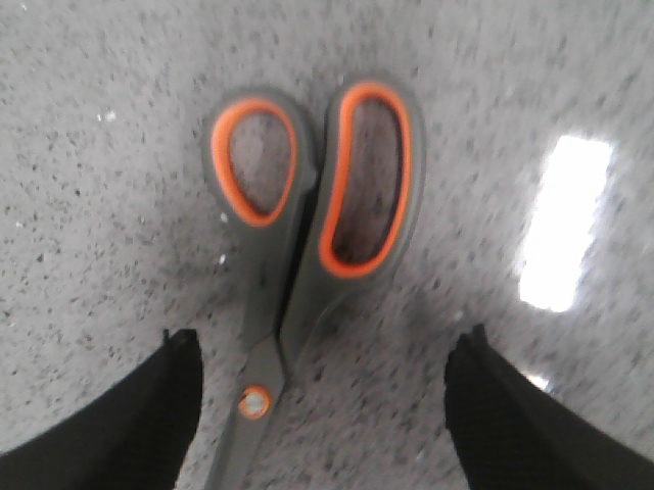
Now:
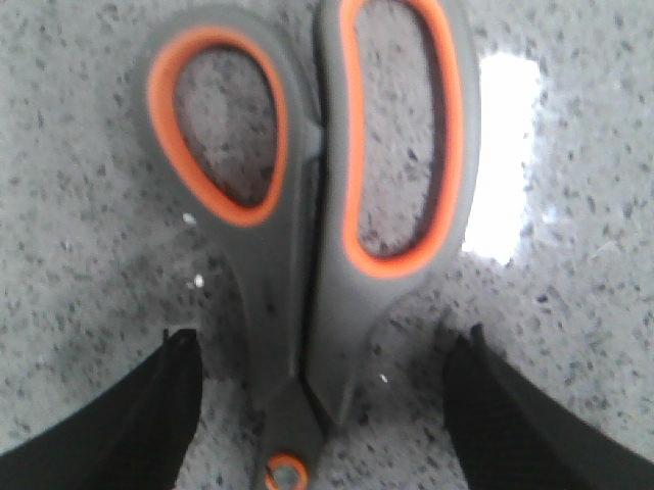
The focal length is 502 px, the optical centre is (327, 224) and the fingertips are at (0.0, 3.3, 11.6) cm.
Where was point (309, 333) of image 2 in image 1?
[286, 305]
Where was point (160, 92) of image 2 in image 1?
[221, 134]
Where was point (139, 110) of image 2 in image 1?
[205, 143]
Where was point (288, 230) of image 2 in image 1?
[284, 234]
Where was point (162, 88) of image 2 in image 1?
[222, 132]
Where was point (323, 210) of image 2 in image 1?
[310, 225]
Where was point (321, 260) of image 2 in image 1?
[302, 257]
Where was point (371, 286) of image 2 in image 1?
[332, 280]
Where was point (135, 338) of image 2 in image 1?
[173, 289]
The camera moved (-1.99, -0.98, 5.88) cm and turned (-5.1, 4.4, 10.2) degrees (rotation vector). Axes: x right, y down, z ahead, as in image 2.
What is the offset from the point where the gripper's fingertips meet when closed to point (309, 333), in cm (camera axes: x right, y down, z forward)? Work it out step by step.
Same point in image 1: (286, 305)
Lens distortion: small
With the camera's turn undone = (286, 305) rotated by (5.1, -4.4, -10.2) degrees = (259, 270)
Disparity in y = 270 - 333 = -63 px
Pixels from centre = 270 - 224 = 46 px
Depth = (focal length * move down - pixels from centre * move ahead) / disparity = (502 * (-0.98) - 46 * 5.88) / (-63) = (-491.96 - 270.48) / (-63) = -762.44 / (-63) = 12.1 cm
Right of the camera = (x - centre x) * depth / focal length = (309 - 327) * 12.1 / 502 = -0.4 cm
Down from the camera = (y - centre y) * depth / focal length = (333 - 224) * 12.1 / 502 = 2.6 cm
From the fingertips = (right, down, depth) - fingertips = (-0.4, 2.6, 12.1) - (0.0, 3.3, 11.6) = (-0.4, -0.7, 0.5) cm
Would closing now pinch that exact spot? maybe
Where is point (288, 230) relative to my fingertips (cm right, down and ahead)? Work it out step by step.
Same point in image 1: (284, 234)
Lens distortion: small
With the camera's turn undone = (284, 234) rotated by (5.1, -4.4, -10.2) degrees = (243, 200)
Disparity in x = 243 - 288 = -45 px
Pixels from centre = 243 - 327 = -84 px
Depth = (focal length * move right - pixels from centre * move ahead) / disparity = (502 * (-1.99) - (-84) * 5.88) / (-45) = (-998.98 - (-493.92)) / (-45) = -505.06 / (-45) = 11.2 cm
Right of the camera = (x - centre x) * depth / focal length = (288 - 327) * 11.2 / 502 = -0.9 cm
Down from the camera = (y - centre y) * depth / focal length = (230 - 224) * 11.2 / 502 = 0.1 cm
From the fingertips = (right, down, depth) - fingertips = (-0.9, 0.1, 11.2) - (0.0, 3.3, 11.6) = (-0.9, -3.2, -0.4) cm
Would closing now pinch that exact spot? no
